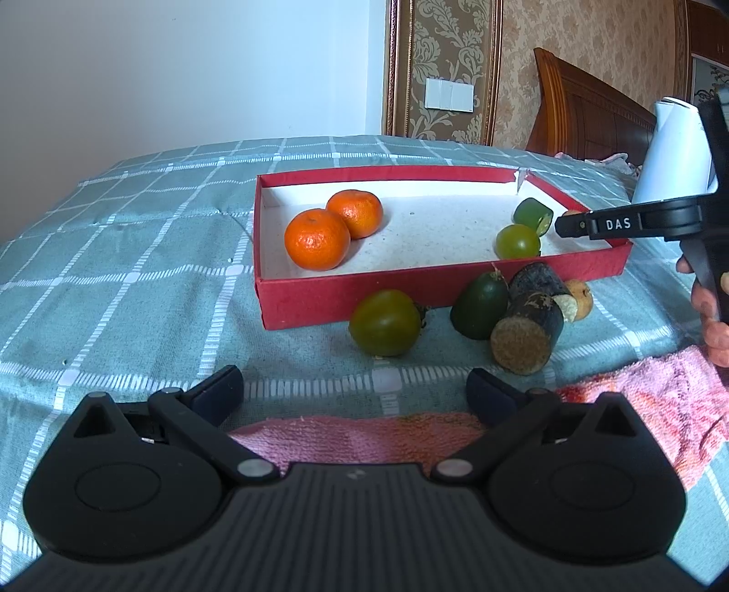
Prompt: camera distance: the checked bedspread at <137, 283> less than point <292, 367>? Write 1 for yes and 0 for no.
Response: 0

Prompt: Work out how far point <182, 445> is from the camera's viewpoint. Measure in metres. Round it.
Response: Approximately 0.07 m.

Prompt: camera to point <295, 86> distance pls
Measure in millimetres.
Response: 773 mm from the camera.

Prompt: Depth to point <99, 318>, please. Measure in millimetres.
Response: Maybe 183 mm.

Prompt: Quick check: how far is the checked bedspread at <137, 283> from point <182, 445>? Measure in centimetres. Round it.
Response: About 19 cm apart.

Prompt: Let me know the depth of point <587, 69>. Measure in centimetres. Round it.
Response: Roughly 101 cm from the viewpoint.

